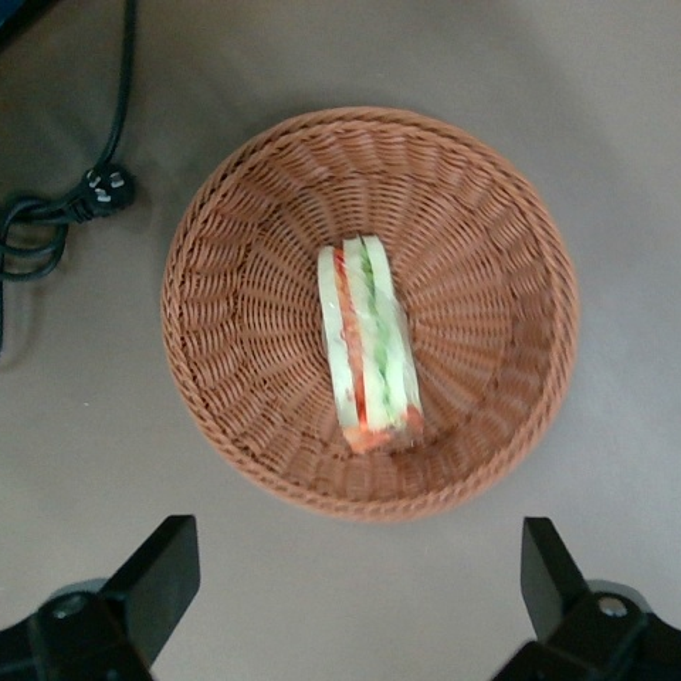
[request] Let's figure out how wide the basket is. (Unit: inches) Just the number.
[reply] 11.5
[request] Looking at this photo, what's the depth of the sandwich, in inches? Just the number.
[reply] 13.5
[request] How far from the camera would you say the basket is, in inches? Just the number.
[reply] 16.7
